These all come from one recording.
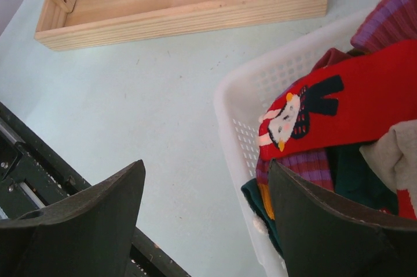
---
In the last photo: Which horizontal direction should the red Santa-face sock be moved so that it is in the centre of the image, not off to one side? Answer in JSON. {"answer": "left"}
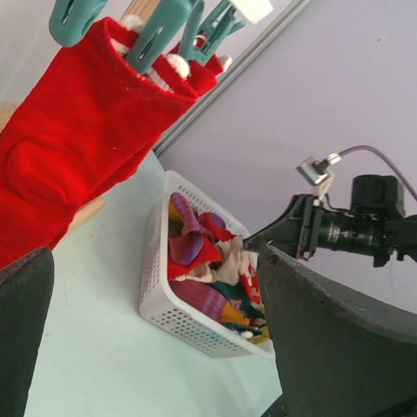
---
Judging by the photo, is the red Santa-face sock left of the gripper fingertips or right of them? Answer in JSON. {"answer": "left"}
